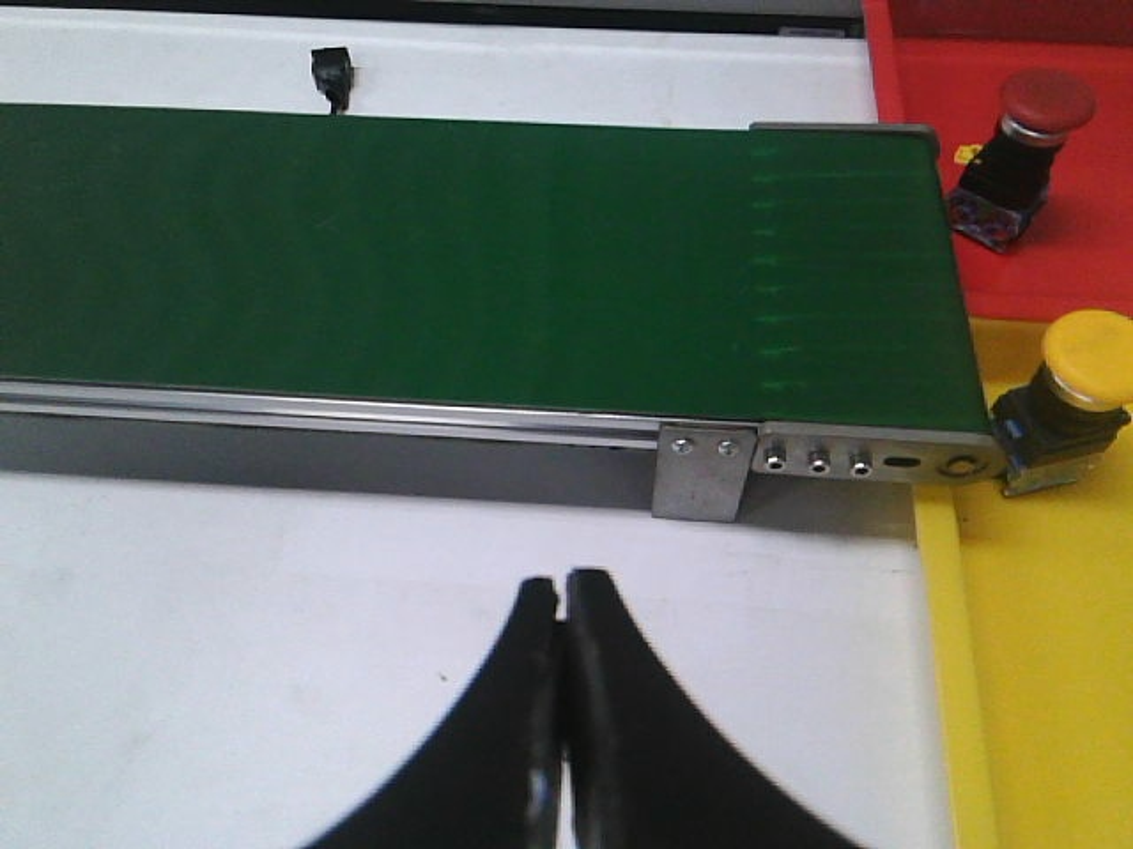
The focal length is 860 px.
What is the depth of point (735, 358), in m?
0.30
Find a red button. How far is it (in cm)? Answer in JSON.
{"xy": [1048, 101], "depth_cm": 35.2}
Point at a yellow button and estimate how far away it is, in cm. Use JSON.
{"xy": [1087, 345], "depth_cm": 28.7}
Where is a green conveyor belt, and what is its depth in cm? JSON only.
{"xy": [756, 275], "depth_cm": 32.3}
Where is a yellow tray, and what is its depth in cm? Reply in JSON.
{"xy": [1029, 575], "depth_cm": 32.6}
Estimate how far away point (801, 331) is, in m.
0.31
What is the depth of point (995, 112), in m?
0.46
